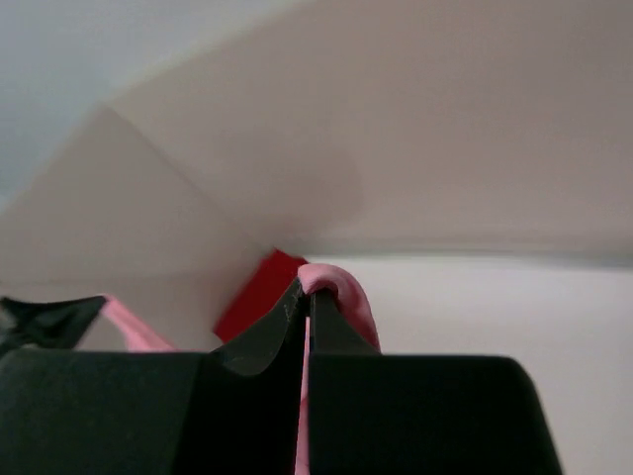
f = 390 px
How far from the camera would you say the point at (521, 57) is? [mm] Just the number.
418
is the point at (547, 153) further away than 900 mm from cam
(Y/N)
N
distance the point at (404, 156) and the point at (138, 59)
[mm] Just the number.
463
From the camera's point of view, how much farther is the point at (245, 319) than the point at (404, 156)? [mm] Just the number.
379
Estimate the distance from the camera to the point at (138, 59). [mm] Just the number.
634
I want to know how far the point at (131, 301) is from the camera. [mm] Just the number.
811
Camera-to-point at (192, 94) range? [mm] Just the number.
658
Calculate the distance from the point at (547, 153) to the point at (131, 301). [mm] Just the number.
804
